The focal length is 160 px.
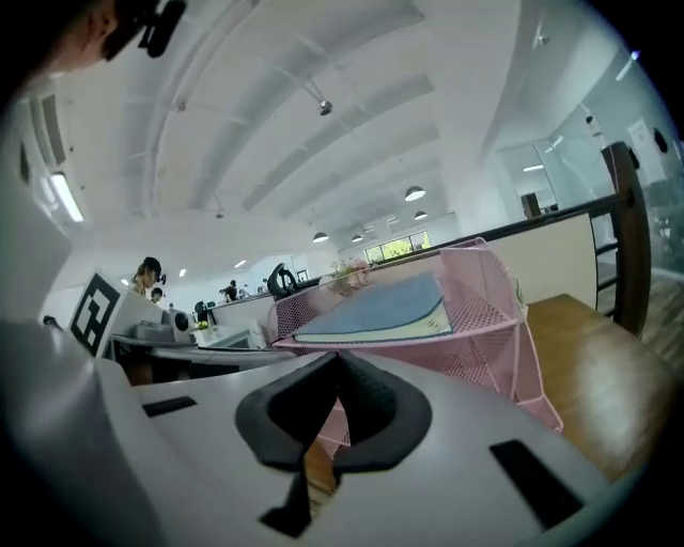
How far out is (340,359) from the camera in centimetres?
9.5

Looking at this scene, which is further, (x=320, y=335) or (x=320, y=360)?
(x=320, y=335)

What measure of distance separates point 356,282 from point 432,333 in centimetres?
43.7

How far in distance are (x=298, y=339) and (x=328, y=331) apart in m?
0.04

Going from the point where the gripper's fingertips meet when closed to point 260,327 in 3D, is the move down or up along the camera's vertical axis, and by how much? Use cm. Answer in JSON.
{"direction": "down", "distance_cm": 34.6}

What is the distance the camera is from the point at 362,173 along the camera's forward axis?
3852 millimetres

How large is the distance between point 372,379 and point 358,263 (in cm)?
50.4

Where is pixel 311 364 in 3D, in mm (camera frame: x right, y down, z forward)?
(-16, 53, 83)

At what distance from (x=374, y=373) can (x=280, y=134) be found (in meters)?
3.50

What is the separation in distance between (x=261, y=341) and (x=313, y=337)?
3.667ft

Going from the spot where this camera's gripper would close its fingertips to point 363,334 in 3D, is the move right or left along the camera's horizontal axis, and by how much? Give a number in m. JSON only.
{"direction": "right", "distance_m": 0.027}

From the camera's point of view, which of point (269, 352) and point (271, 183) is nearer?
point (269, 352)

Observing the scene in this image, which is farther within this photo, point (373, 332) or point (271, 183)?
point (271, 183)

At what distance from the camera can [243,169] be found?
276.9 centimetres

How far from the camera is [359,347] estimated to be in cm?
12.7

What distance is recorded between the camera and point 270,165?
2.98 m

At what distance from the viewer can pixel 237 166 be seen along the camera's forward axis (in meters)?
2.63

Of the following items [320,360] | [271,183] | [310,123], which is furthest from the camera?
[271,183]

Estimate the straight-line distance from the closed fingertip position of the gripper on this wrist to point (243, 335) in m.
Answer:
1.35

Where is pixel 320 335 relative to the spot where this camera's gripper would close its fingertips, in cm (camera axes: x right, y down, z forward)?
(-1.2, 0.9, 4.0)

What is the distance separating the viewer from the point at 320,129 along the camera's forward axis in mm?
2444

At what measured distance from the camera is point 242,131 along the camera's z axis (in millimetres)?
1921

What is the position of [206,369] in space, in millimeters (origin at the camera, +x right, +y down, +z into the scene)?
(-79, 58, 70)

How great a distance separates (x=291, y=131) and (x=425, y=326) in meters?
3.48

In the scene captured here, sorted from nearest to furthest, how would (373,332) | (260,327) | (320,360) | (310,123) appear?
(320,360)
(373,332)
(260,327)
(310,123)

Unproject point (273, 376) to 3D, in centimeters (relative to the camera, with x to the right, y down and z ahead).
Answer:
(-3.3, 5.2, 6.8)

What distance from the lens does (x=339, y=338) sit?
5.33 inches
